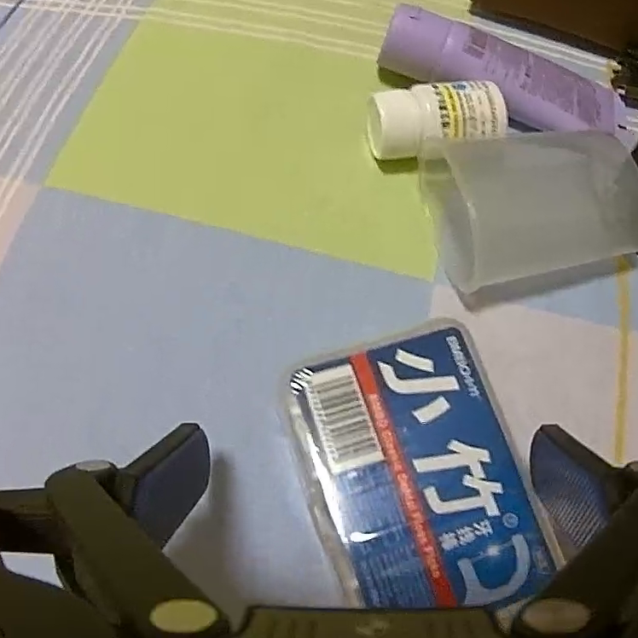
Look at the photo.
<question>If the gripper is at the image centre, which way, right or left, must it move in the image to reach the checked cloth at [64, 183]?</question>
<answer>left</answer>
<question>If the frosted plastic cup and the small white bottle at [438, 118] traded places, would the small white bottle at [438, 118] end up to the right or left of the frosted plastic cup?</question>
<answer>right</answer>
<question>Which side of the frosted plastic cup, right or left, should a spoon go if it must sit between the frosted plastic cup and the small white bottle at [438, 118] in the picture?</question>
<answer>left</answer>
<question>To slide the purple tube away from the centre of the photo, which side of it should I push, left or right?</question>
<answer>left</answer>
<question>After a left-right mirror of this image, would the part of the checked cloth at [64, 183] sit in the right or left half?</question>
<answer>right</answer>
